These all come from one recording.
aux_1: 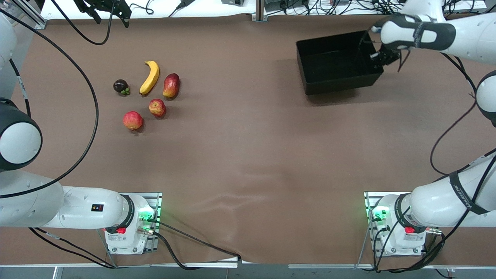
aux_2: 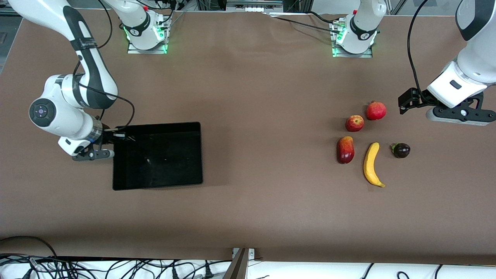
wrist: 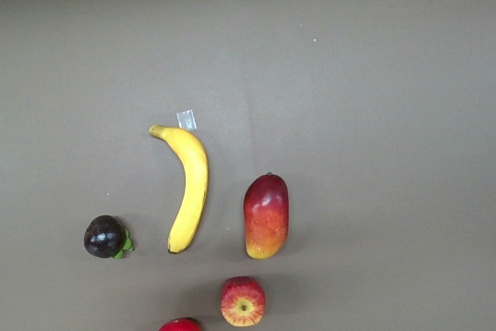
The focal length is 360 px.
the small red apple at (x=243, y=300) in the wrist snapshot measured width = 62 millimeters.
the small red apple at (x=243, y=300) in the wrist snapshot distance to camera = 493 millimeters.
